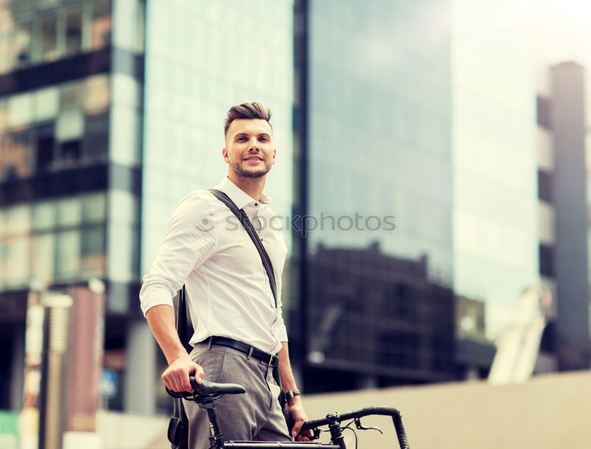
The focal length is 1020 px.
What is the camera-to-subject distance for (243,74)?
38.3 metres

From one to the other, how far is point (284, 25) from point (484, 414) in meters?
34.4

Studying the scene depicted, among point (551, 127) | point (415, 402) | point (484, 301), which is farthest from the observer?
point (551, 127)

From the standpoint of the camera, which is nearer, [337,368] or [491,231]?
[337,368]

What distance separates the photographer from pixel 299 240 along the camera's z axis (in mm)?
40562

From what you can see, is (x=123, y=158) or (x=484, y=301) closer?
(x=123, y=158)

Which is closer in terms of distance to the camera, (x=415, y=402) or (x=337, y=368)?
(x=415, y=402)

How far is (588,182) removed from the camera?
2447 inches

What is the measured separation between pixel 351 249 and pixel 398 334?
16.7 feet

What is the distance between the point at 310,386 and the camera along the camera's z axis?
43.4 metres

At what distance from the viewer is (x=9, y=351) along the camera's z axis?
3862 cm

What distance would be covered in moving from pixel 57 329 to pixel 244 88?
19.2 meters

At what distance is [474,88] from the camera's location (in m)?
53.4

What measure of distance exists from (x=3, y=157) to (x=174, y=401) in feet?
117

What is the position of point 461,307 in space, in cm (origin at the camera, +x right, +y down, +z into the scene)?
(815, 408, 4997)

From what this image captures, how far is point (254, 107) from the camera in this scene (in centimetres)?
382

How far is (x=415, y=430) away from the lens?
7.84 meters

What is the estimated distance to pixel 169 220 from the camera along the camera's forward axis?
3637 millimetres

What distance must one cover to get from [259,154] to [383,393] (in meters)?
5.40

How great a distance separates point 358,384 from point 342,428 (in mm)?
41107

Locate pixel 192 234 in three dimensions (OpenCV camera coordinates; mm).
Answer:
(-363, 34, 3574)

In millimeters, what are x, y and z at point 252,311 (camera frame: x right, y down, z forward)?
(-155, 309, 3627)

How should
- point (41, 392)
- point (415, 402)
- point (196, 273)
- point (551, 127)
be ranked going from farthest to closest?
point (551, 127)
point (41, 392)
point (415, 402)
point (196, 273)
